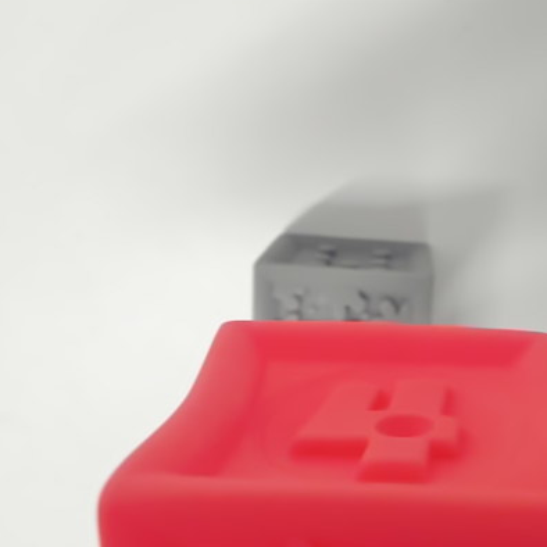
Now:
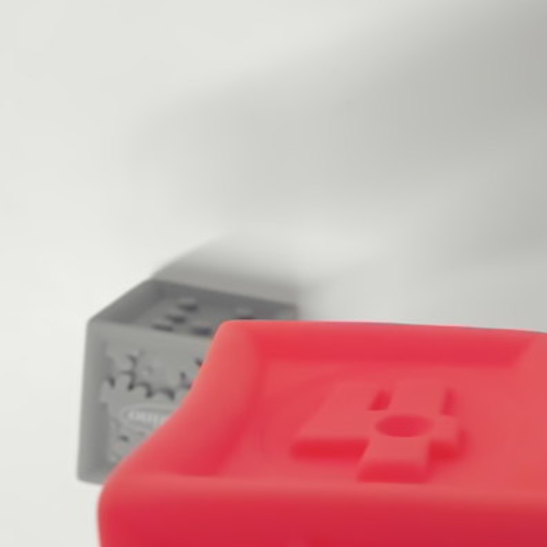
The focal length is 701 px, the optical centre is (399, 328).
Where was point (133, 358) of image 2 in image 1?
[299, 297]
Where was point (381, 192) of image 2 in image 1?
[506, 117]
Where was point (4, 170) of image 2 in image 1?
[137, 139]
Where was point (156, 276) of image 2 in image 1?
[290, 230]
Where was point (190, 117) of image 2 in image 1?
[314, 64]
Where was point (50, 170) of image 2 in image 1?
[182, 134]
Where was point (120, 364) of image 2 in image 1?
[287, 304]
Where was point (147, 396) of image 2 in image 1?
hidden
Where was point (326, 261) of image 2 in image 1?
[456, 195]
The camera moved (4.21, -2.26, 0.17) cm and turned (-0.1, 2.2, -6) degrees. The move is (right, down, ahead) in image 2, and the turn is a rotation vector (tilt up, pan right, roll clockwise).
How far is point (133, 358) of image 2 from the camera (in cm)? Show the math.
In image 1: (299, 297)
Lens distortion: small
Corrected for the turn = (299, 297) rotated by (0.1, -2.2, 6) degrees = (275, 284)
Shift in x = 275 - 133 = 142 px
Pixels from centre = 275 - 399 = -124 px
Depth = (focal length * move right - pixels from centre * move ahead) / shift = (701 * 4.21 - (-124) * 0.17) / 142 = (2951.21 - (-21.08)) / 142 = 2972.29 / 142 = 20.9 cm
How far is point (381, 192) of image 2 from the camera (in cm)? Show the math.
In image 1: (506, 117)
Lens distortion: small
Corrected for the turn = (506, 117) rotated by (0.1, -2.2, 6) degrees = (500, 128)
Shift in x = 500 - 381 = 119 px
Pixels from centre = 500 - 399 = 101 px
Depth = (focal length * move right - pixels from centre * move ahead) / shift = (701 * 4.21 - 101 * 0.17) / 119 = (2951.21 - 17.17) / 119 = 2934.04 / 119 = 24.7 cm
